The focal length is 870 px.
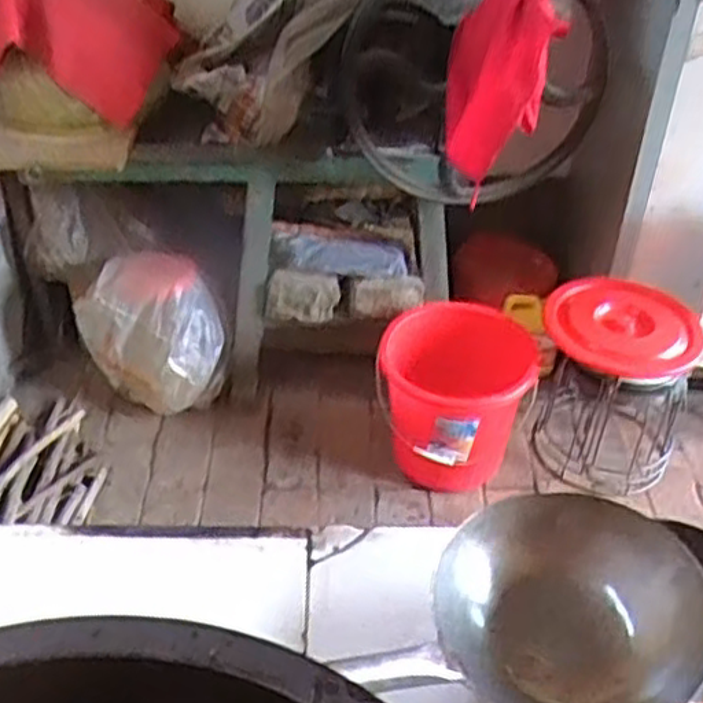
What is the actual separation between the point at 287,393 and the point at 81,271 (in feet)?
1.587

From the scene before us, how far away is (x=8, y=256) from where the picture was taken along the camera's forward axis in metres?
1.780

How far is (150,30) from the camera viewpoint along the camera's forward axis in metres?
1.555

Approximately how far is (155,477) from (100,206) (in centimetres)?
56.1

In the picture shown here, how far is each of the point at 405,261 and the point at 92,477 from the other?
73.0 centimetres

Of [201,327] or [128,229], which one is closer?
[201,327]

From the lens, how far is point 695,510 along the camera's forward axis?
1.672 metres

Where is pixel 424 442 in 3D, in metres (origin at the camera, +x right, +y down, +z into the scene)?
(0.133, 0.166, 1.566)

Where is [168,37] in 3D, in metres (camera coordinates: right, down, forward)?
(-0.326, -0.558, 1.560)

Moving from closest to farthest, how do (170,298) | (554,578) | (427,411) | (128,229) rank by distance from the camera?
1. (554,578)
2. (427,411)
3. (170,298)
4. (128,229)

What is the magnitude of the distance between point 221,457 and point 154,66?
73.7 cm

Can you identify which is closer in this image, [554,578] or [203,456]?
[554,578]

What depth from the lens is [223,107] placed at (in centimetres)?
163.3

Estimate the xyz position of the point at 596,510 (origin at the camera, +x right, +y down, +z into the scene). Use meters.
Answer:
(0.203, 0.131, 0.711)

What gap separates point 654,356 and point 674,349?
3.7 cm

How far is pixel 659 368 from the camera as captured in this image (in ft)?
4.957

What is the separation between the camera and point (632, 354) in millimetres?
1553

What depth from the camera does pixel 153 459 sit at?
5.591ft

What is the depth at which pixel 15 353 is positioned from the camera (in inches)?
73.60

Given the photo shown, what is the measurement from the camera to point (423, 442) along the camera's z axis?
1.566 m

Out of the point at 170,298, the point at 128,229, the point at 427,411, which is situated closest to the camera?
the point at 427,411

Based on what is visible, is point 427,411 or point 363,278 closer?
point 427,411

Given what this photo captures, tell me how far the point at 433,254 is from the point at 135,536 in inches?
43.83
